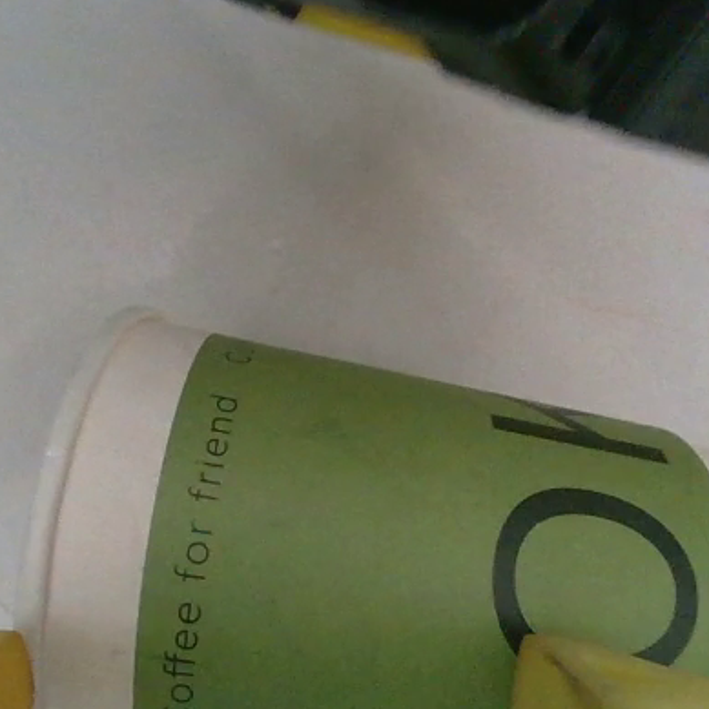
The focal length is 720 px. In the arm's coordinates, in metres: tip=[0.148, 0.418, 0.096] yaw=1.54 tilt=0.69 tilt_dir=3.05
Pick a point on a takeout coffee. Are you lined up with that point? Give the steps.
Takeout coffee: pixel (412, 560)
Spot straight below the gripper: (272, 669)
Error right in the image ~ 0.019 m
Error up in the image ~ 0.015 m
Image right, in the arm's axes = (cos(yaw), sin(yaw)) = (cos(1.54), sin(1.54)) = (0.031, 1.000)
Image up, in the arm's axes = (-sin(yaw), cos(yaw)) = (-1.000, 0.031)
Move = error right * image right + error up * image up = 0.019 * (0.031, 1.000) + 0.015 * (-1.000, 0.031) = (-0.014, 0.019) m
Goal = tip + move = (0.148, 0.418) + (-0.014, 0.019) = (0.134, 0.437) m
Distance to move = sqrt((-0.014)**2 + 0.019**2) = 0.024 m
Lined up (within 0.02 m)? 0.024 >= 0.02, so no
